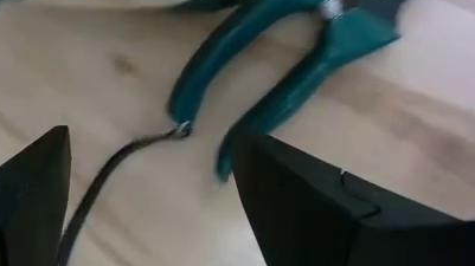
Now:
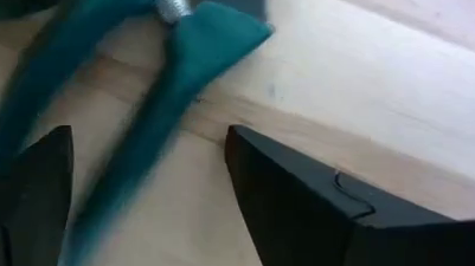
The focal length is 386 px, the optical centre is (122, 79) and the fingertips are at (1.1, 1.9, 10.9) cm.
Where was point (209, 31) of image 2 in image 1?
[353, 28]
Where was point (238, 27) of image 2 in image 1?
[375, 29]
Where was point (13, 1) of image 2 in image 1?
[213, 0]
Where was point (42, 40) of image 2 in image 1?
[225, 26]
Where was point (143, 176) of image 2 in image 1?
[284, 120]
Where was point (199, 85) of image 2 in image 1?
[339, 63]
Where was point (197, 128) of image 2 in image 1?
[337, 94]
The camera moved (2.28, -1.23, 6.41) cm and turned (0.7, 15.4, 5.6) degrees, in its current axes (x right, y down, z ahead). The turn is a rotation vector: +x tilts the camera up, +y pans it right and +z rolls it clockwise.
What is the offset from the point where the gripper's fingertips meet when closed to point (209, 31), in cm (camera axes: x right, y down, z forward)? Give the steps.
In image 1: (353, 28)
Lens distortion: small, but there's too little parallax to triangulate reliably
Depth by eye ≈ 10.5 cm
Right of the camera = (x - centre x) * depth / focal length = (209 - 122) * 10.5 / 386 = 2.4 cm
Down from the camera = (y - centre y) * depth / focal length = (31 - 79) * 10.5 / 386 = -1.3 cm
Offset = (right, down, depth) - fingertips = (2.4, -1.3, 10.5) - (1.1, 1.9, 10.9) = (1.3, -3.2, -0.4) cm
If I closed now, would that point be between the fingertips? no
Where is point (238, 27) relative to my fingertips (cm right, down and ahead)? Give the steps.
In image 1: (375, 29)
Lens distortion: small
Corrected for the turn = (375, 29) rotated by (-0.7, -15.4, -5.6) degrees = (241, 23)
Disparity in y = 23 - 27 = -4 px, too small to triangulate
Depth by eye ≈ 10.4 cm
Right of the camera = (x - centre x) * depth / focal length = (238 - 122) * 10.4 / 386 = 3.1 cm
Down from the camera = (y - centre y) * depth / focal length = (27 - 79) * 10.4 / 386 = -1.4 cm
Offset = (right, down, depth) - fingertips = (3.1, -1.4, 10.4) - (1.1, 1.9, 10.9) = (2.0, -3.3, -0.5) cm
If I closed now, would that point be between the fingertips? no
